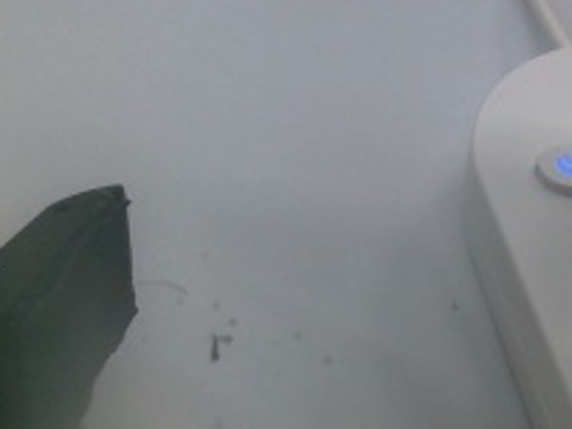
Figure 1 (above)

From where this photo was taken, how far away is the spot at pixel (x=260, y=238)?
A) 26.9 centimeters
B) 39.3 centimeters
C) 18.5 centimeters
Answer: C
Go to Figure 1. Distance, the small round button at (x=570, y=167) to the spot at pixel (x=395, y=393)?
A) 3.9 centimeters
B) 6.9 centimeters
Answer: B
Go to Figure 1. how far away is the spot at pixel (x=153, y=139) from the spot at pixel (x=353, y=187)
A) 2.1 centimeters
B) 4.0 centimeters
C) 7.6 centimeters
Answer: C
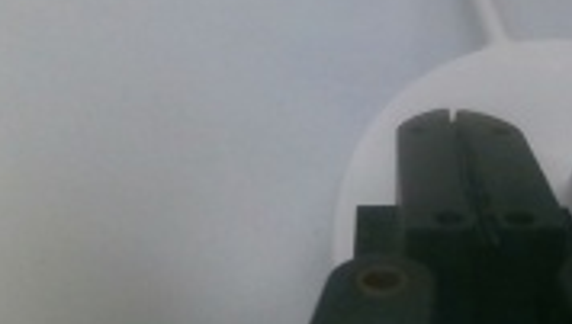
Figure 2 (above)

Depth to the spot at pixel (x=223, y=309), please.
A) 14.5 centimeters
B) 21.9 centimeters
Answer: A
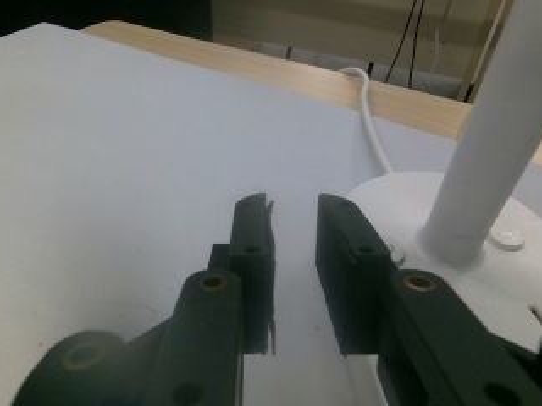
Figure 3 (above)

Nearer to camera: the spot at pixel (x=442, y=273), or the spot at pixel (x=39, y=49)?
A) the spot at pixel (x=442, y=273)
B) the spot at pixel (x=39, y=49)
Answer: A
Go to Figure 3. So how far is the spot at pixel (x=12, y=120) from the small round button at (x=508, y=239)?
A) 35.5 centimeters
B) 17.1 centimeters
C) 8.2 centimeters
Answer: A
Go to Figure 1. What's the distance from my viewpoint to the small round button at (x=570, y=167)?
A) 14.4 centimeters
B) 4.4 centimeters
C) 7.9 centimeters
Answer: A
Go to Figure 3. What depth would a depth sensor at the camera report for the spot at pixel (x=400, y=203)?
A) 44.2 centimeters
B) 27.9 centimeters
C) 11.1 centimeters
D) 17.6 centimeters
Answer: D
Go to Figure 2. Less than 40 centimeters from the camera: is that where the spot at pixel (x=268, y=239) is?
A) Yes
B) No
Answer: A
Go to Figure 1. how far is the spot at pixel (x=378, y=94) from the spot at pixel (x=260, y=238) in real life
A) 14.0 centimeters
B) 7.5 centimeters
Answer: B
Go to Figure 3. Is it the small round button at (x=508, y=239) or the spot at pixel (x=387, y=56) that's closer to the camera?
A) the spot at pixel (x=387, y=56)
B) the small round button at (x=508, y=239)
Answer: B
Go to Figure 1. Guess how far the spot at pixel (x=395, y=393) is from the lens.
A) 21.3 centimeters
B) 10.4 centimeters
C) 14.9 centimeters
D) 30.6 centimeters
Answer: C
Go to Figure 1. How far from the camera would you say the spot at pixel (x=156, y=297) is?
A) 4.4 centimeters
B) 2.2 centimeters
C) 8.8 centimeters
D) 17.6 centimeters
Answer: D
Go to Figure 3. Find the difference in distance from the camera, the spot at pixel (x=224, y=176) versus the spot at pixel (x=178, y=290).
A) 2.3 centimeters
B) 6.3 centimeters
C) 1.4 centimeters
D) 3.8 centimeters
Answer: B
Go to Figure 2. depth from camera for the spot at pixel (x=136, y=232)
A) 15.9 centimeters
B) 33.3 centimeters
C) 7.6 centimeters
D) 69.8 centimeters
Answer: A
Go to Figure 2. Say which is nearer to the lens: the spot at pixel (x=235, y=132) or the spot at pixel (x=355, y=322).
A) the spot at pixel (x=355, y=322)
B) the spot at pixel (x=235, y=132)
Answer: A
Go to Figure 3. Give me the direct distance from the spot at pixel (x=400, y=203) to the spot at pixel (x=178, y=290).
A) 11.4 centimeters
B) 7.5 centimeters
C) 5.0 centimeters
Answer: A
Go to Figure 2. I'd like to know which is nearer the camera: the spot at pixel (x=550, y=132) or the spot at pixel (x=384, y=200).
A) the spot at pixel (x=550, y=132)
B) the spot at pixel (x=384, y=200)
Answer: B
